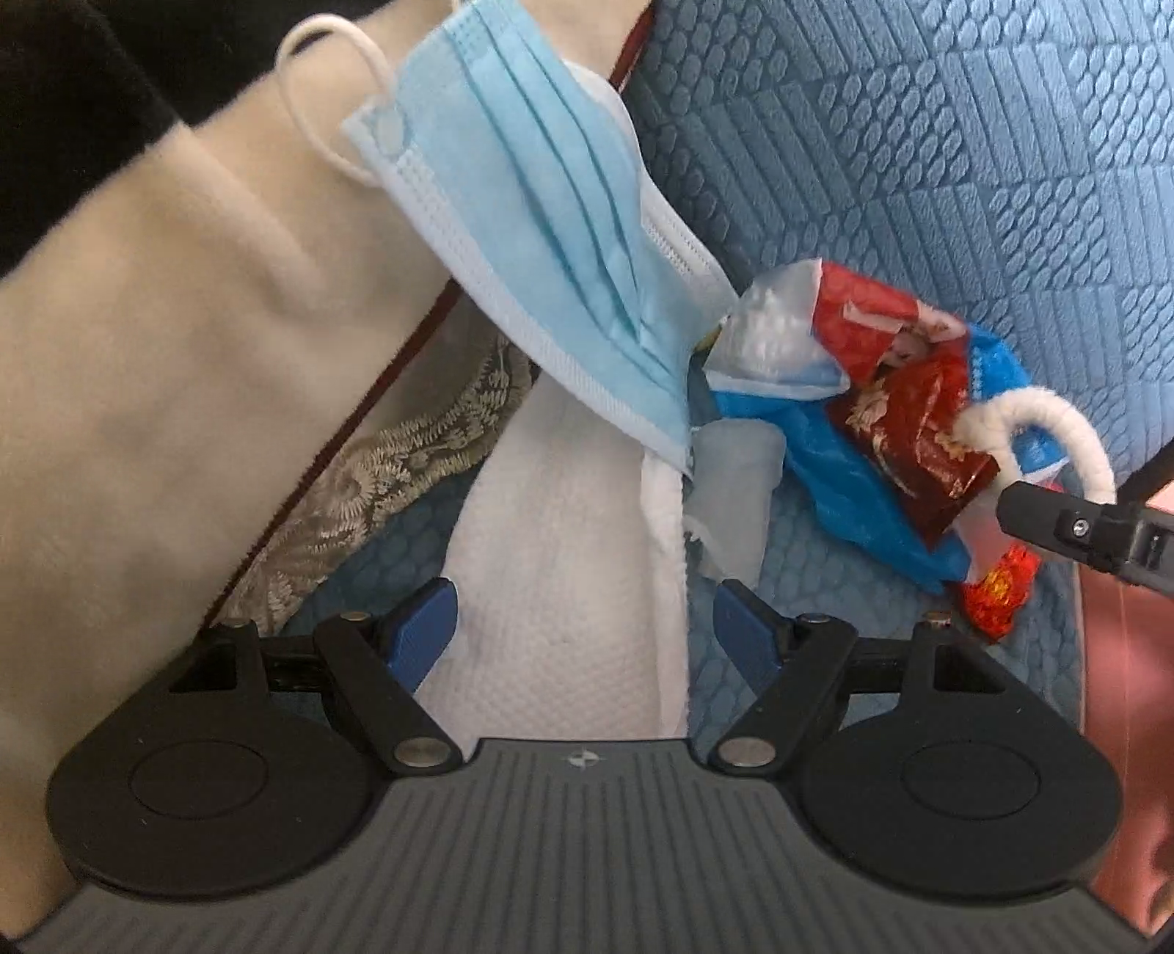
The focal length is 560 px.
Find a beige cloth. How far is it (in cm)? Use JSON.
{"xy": [147, 366], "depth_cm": 6.6}
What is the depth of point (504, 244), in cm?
12.1
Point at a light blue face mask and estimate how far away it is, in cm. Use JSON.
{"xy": [544, 241], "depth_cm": 13.5}
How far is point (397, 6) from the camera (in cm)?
8.8
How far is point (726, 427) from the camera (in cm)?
21.1
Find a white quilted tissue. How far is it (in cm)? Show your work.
Position in the image: (566, 588)
Edge pixels: (444, 566), (686, 562)
Span in pixels = sqrt((686 - 444)^2 + (566 - 562)^2) = 242 px
Real span ≈ 7.8 cm
Distance = focal length * real span / span in pixels = 560 * 7.8 / 242 = 18.0 cm
